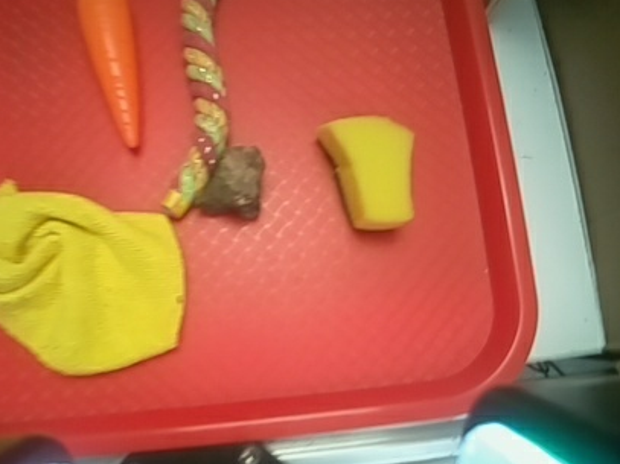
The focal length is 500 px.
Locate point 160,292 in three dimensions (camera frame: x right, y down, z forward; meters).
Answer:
(-0.075, 0.030, 0.248)

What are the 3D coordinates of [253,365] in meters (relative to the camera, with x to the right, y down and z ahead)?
(-0.029, 0.068, 0.253)

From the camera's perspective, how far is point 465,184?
286 mm

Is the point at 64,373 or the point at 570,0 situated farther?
the point at 570,0

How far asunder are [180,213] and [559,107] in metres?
0.229

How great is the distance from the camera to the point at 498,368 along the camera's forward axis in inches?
10.01

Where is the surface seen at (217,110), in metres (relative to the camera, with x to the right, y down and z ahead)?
(-0.048, -0.063, 0.264)

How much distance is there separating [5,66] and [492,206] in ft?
0.919

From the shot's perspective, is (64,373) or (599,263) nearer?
(64,373)

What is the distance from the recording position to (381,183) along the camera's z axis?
250mm

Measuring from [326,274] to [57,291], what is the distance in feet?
0.451

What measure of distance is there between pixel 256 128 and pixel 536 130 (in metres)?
0.164

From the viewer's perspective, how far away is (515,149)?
11.83 inches

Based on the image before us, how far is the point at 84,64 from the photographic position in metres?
0.279

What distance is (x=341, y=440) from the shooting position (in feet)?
0.828

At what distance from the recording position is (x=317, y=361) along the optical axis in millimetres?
257

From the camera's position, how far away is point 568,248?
292mm

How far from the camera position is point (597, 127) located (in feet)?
0.917

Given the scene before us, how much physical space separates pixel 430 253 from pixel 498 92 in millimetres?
94

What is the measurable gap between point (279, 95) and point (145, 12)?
9.0cm

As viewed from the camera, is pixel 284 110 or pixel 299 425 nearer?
pixel 299 425
